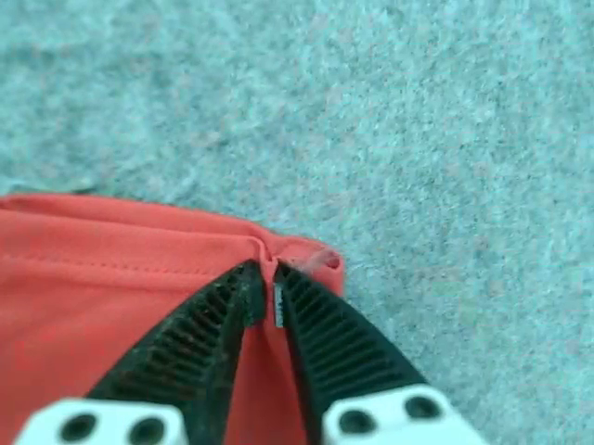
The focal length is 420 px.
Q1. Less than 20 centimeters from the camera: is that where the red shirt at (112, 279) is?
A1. Yep

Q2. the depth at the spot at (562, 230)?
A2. The z-distance from the camera to the spot at (562, 230) is 15.7 centimeters.

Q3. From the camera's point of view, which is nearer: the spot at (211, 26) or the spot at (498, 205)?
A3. When the spot at (211, 26) and the spot at (498, 205) are compared by distance to the camera, the closer is the spot at (211, 26).

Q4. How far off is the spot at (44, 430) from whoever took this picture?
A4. The camera is separated from the spot at (44, 430) by 7.1 centimeters.

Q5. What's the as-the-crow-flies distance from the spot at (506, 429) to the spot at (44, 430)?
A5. The spot at (506, 429) and the spot at (44, 430) are 16.6 centimeters apart.

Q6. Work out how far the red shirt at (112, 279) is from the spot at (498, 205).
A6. distance from the red shirt at (112, 279) to the spot at (498, 205) is roughly 12.9 centimeters

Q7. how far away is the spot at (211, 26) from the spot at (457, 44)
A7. As the crow flies, the spot at (457, 44) to the spot at (211, 26) is 7.8 centimeters.

